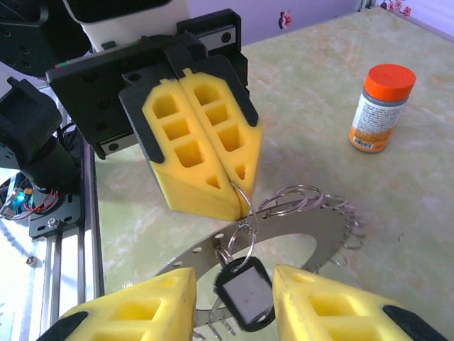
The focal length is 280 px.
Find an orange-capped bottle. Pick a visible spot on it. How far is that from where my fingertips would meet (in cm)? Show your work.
Where the fingertips would meet: at (234, 279), depth ≈ 9.3 cm
Orange-capped bottle: at (390, 82), depth ≈ 31.2 cm
Forward = object depth - fingertip depth = 31.2 - 9.3 = 21.9 cm
Right of the fingertips ≈ 18.3 cm
Down from the fingertips ≈ -13.8 cm
Total distance = √(forward² + right² + down²) = √(21.9² + 18.3² + (-13.8)²) = 31.7 cm
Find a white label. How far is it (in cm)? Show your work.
Pixel: (372, 117)
Edges: (356, 111), (397, 121)
Size in the image = √((397 - 356)² + (121 - 111)²) = 42 px
Real size ≈ 5.0 cm
Depth = focal length · real size / size in the image = 280 · 5.0 / 42 = 33.3 cm
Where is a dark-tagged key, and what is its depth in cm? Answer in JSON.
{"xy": [243, 288], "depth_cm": 11.1}
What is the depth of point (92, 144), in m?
0.15
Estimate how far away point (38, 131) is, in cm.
32.9
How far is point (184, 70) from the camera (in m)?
0.12
